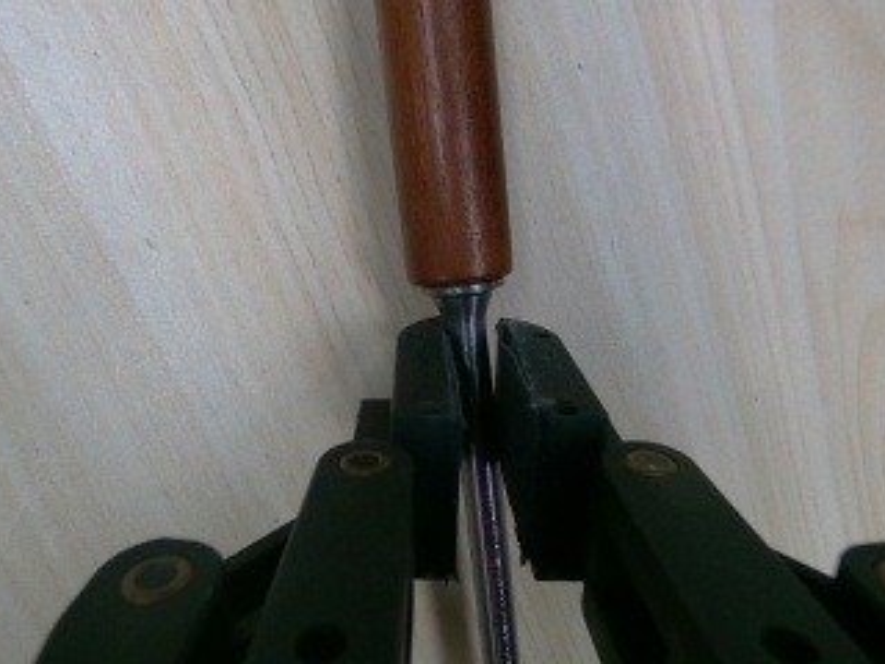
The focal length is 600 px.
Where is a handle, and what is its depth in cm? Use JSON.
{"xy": [435, 31], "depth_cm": 7.6}
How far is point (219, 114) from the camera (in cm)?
10.2
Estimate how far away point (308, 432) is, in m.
0.114
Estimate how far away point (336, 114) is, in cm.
10.5
